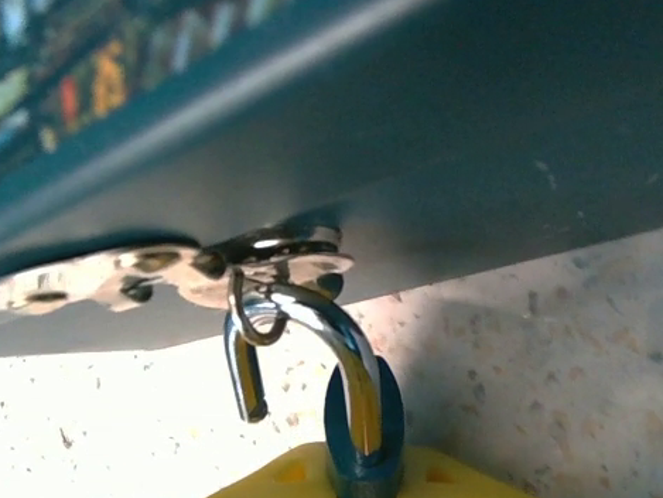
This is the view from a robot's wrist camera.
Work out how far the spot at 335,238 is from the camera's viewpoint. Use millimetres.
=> 66
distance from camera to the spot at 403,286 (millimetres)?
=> 96
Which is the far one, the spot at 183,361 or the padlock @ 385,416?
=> spot at 183,361
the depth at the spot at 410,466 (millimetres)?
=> 81
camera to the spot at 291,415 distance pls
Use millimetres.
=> 113
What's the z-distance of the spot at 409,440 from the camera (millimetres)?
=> 97
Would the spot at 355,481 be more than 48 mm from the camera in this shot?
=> yes
